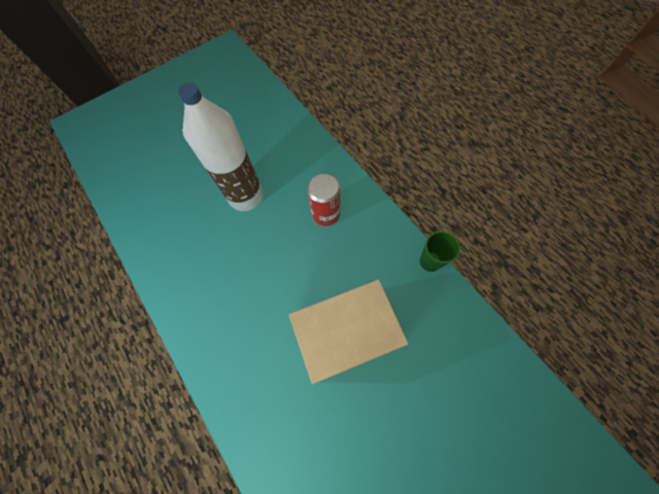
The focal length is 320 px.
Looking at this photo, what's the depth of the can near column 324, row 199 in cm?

Approximately 61.9 centimeters

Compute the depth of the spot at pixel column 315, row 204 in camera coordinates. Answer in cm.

Approximately 63.8 centimeters

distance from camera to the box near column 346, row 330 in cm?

Approximately 55.2 centimeters

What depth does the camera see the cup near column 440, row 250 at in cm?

Approximately 67.4 centimeters

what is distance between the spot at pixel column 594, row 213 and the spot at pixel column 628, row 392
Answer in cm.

Approximately 73.7 centimeters

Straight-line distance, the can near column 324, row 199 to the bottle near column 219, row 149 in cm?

Approximately 20.9 centimeters

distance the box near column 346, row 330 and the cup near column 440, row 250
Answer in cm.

Approximately 27.7 centimeters

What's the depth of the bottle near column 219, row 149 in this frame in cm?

Approximately 55.1 centimeters

